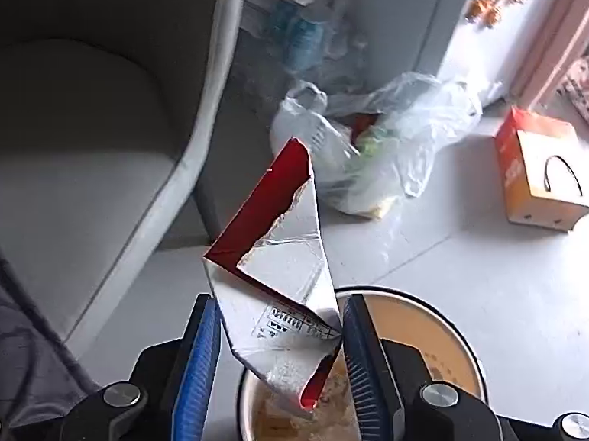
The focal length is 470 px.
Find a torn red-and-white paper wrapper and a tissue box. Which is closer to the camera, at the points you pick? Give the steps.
Torn red-and-white paper wrapper: at (267, 268), depth: about 11.5 cm
Tissue box: at (538, 147), depth: about 99.2 cm
Comparison: 11.5 < 99.2
Closer to the camera: torn red-and-white paper wrapper
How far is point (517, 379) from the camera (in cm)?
81.0
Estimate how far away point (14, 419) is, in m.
0.238
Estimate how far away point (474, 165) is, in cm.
109.0
